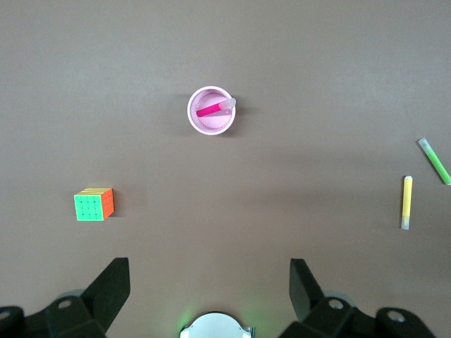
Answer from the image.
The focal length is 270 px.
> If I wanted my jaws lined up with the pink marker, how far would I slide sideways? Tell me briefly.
Close to 0.5 inches to the right.
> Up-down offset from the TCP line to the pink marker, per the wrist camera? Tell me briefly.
About 6.2 inches up.
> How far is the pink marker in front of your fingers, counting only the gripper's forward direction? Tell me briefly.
13.9 inches from the fingertips.
